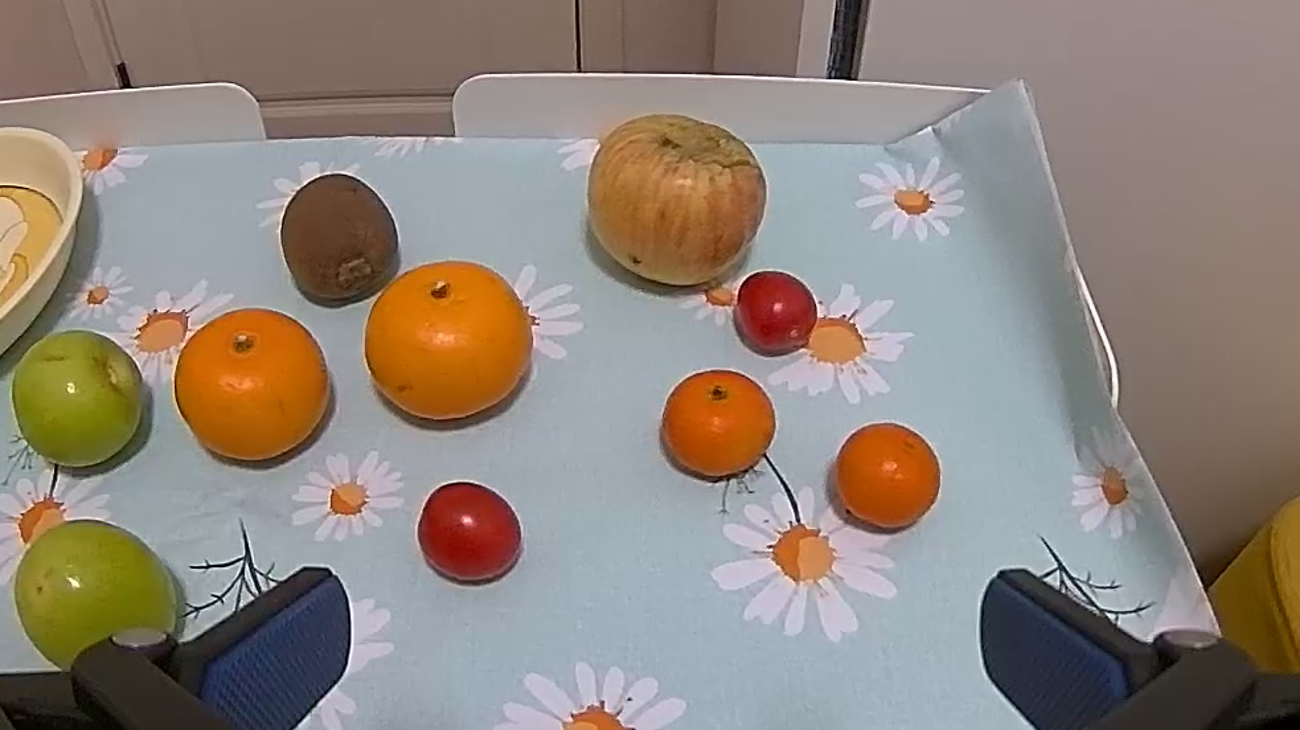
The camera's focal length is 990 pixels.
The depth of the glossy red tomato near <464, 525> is 30.3 cm.
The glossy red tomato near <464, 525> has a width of 3.3 cm.
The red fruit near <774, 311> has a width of 3.2 cm.
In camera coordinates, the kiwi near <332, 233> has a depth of 38.9 cm.
